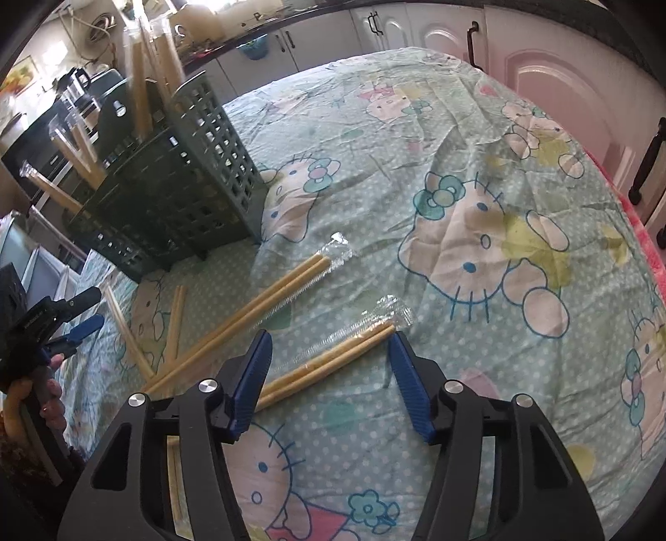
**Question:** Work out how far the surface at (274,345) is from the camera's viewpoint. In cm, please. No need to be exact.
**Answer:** 14

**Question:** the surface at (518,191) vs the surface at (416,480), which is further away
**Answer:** surface at (518,191)

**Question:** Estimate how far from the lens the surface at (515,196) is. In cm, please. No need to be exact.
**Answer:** 14

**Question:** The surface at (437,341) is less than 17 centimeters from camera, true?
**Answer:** Yes.

